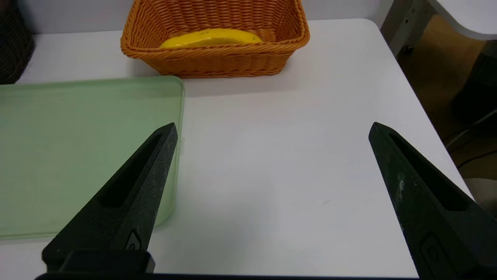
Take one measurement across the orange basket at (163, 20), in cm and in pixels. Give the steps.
Actual span ~ 29.1 cm
Edge pixels: (121, 38), (309, 38)
Span in the image = 309 - 121 = 188 px
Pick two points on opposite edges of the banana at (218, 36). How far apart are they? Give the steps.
Actual span ~ 15.5 cm
Edge pixels: (166, 40), (254, 34)
Span in the image = sqrt((254 - 166)**2 + (40 - 34)**2) = 88 px
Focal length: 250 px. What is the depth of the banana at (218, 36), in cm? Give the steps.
Depth = focal length * actual span / span in the image = 250 * 15.5 / 88 = 44.0 cm
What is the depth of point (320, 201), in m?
0.338
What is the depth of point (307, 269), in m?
0.294
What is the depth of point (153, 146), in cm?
10.1
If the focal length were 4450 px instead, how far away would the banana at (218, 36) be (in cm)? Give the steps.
Depth = focal length * actual span / span in the image = 4450 * 15.5 / 88 = 783.8 cm
